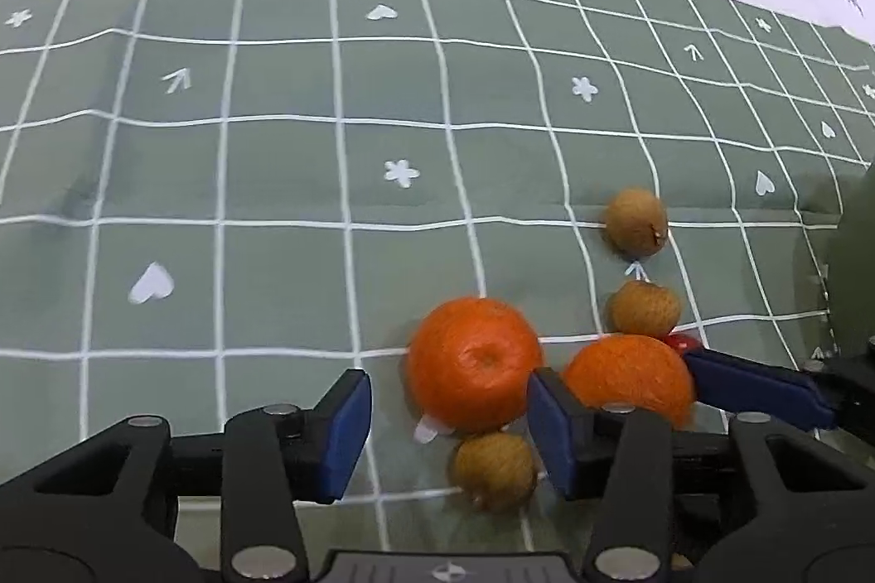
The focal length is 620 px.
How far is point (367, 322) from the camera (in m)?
0.212
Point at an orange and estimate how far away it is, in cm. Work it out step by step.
Position in the image: (475, 354)
Edges: (449, 427), (495, 300)
Size in the image = √((495 - 449)² + (427 - 300)²) = 135 px
Physical size ≈ 4.2 cm
Distance from the camera = focal length · physical size / size in the image = 620 · 4.2 / 135 = 19.3 cm
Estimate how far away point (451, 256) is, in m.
0.232
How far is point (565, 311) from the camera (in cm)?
23.3
